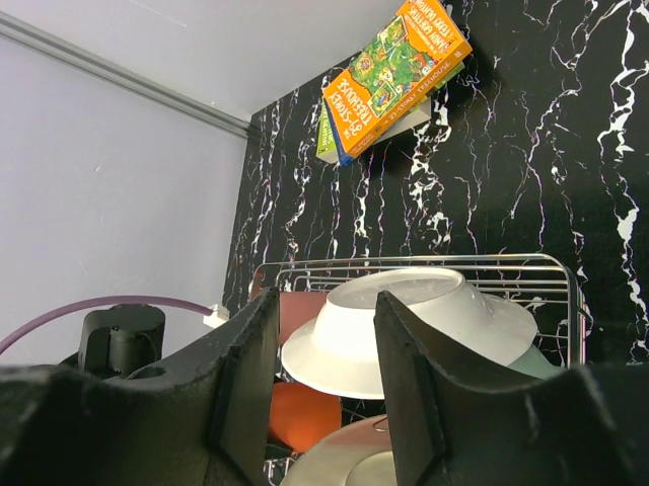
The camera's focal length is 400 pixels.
How far is pixel [559, 292] from where the picture was taken? Use cm. -> 36.3 centimetres
From this vantage point, how far off is pixel [35, 266]? Use cm. -> 69.8 centimetres
How far off is pixel [356, 315] from pixel [35, 266]? Use cm. -> 67.6 centimetres
